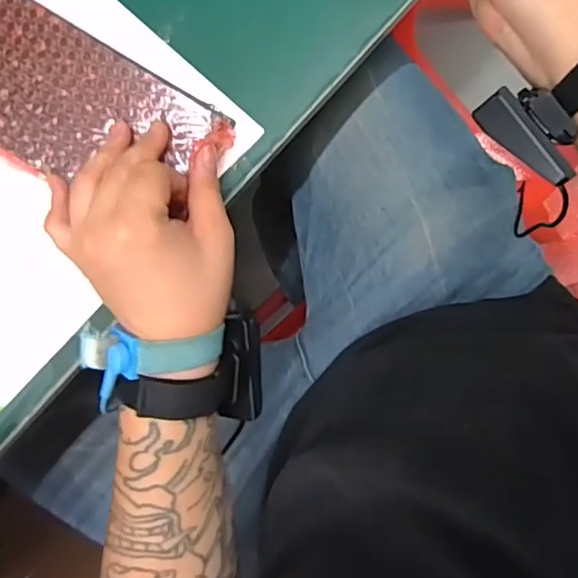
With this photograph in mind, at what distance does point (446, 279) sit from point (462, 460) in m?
0.231

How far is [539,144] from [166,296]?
0.238 meters

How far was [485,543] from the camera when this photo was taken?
20.3 centimetres

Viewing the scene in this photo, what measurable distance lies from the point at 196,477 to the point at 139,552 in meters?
0.052

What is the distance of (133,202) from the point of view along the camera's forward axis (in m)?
0.292

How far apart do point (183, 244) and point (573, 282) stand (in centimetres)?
92.6

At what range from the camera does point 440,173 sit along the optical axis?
1.455 feet

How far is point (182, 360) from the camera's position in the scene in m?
0.330

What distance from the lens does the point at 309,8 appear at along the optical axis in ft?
1.183

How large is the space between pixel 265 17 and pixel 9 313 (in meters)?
0.323

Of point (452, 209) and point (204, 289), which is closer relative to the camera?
point (204, 289)

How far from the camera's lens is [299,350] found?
0.522 metres

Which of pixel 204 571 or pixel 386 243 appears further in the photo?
pixel 386 243

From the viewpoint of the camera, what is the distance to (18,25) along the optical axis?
344 mm

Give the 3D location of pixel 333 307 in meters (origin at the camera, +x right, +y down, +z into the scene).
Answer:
(0.043, 0.013, 0.506)

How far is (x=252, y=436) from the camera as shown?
52.5 cm

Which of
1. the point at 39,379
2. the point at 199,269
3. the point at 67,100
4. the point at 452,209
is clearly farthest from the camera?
the point at 452,209

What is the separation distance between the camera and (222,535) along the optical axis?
0.377 metres

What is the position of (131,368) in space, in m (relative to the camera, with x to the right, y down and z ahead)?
(-0.088, 0.041, 0.324)

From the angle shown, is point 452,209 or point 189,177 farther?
point 452,209

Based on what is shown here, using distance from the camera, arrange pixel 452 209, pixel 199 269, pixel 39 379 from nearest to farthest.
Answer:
pixel 199 269 < pixel 39 379 < pixel 452 209

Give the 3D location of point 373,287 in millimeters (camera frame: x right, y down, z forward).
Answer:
(76, -5, 478)

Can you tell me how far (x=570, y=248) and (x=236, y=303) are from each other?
64.8 centimetres
